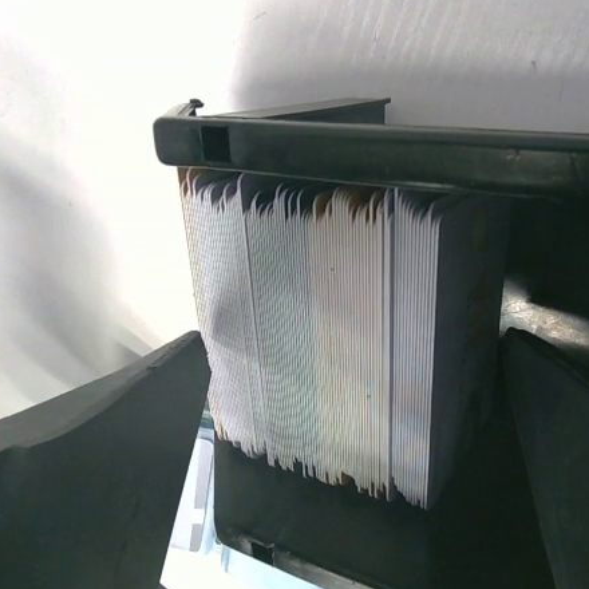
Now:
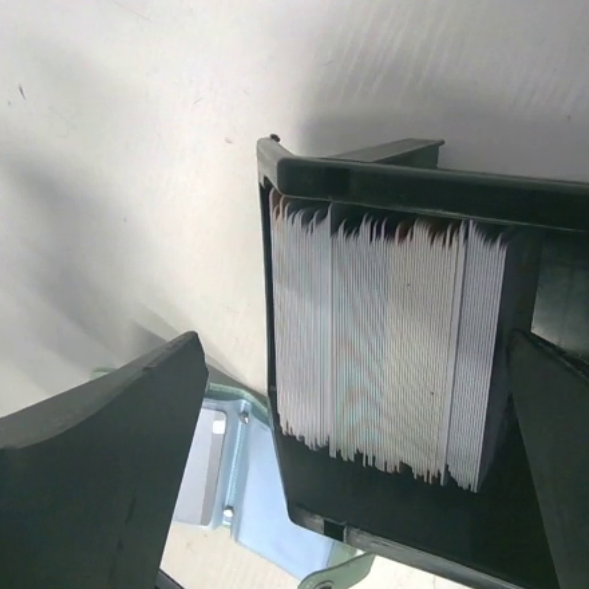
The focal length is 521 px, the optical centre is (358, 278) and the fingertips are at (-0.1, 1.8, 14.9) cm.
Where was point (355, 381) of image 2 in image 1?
[286, 381]
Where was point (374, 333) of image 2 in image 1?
[300, 326]
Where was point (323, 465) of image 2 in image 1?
[263, 474]
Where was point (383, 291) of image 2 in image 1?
[305, 276]
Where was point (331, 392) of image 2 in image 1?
[262, 393]
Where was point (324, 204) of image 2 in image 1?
[234, 175]
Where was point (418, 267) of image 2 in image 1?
[340, 247]
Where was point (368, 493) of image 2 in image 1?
[306, 509]
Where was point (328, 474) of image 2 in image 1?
[267, 485]
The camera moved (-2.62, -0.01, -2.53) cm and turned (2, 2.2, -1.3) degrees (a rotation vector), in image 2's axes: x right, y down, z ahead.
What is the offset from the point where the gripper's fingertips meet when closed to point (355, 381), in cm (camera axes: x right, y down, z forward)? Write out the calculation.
Match in image 1: (286, 381)
Lens distortion: small
Corrected for the turn = (286, 381) rotated by (-2, -2.2, 1.3) degrees = (262, 399)
Shift in x = 262 - 355 = -93 px
Pixels from centre = 262 - 358 = -96 px
Depth = (focal length · move right - pixels from centre · move ahead) / shift = (521 · (-2.62) - (-96) · (-2.53)) / (-93) = (-1365.02 - 242.88) / (-93) = -1607.9 / (-93) = 17.3 cm
Right of the camera = (x - centre x) · depth / focal length = (355 - 358) · 17.3 / 521 = -0.1 cm
Down from the camera = (y - centre y) · depth / focal length = (381 - 278) · 17.3 / 521 = 3.4 cm
From the fingertips = (right, down, depth) - fingertips = (-0.1, 3.4, 17.3) - (-0.1, 1.8, 14.9) = (0.0, 1.6, 2.4) cm
If I closed now, would that point be between the fingertips? no
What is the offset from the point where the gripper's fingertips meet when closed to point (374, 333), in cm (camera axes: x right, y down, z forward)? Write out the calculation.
Match in image 1: (300, 326)
Lens distortion: small
Corrected for the turn = (300, 326) rotated by (-2, -2.2, 1.3) degrees = (278, 343)
Shift in x = 278 - 374 = -96 px
Pixels from centre = 278 - 358 = -80 px
Depth = (focal length · move right - pixels from centre · move ahead) / shift = (521 · (-2.62) - (-80) · (-2.53)) / (-96) = (-1365.02 - 202.4) / (-96) = -1567.42 / (-96) = 16.3 cm
Right of the camera = (x - centre x) · depth / focal length = (374 - 358) · 16.3 / 521 = 0.5 cm
Down from the camera = (y - centre y) · depth / focal length = (333 - 278) · 16.3 / 521 = 1.7 cm
From the fingertips = (right, down, depth) - fingertips = (0.5, 1.7, 16.3) - (-0.1, 1.8, 14.9) = (0.6, -0.1, 1.4) cm
If I closed now, would that point be between the fingertips? maybe
